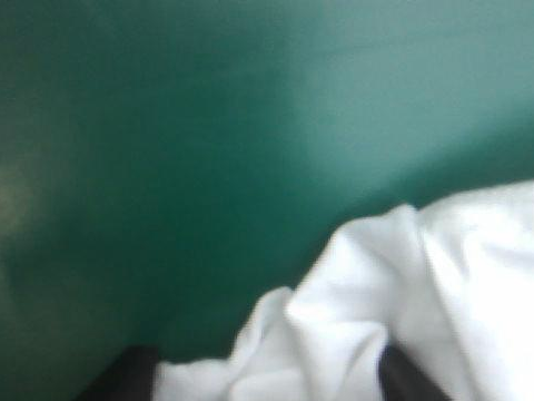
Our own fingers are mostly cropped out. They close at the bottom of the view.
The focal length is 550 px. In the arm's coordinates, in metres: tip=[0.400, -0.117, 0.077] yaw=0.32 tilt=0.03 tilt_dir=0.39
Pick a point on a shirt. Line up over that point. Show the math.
Shirt: pixel (293, 389)
Where the gripper would land: (267, 384)
Offset right in the image ≈ 0.006 m
Offset up in the image ≈ 0.001 m
Image right, in the arm's axes = (cos(yaw), sin(yaw)) = (cos(0.32), sin(0.32)) = (0.949, 0.315)
Image up, in the arm's axes = (-sin(yaw), cos(yaw)) = (-0.315, 0.949)
Move = offset right × image right + offset up × image up = 0.006 × (0.949, 0.315) + 0.001 × (-0.315, 0.949) = (0.005, 0.003) m
Goal = tip + move = (0.400, -0.117) + (0.005, 0.003) = (0.405, -0.114) m
Distance to move = √(0.005² + 0.003²) = 0.006 m
Lined up before the move (within 0.02 m)? 0.006 < 0.02, so yes
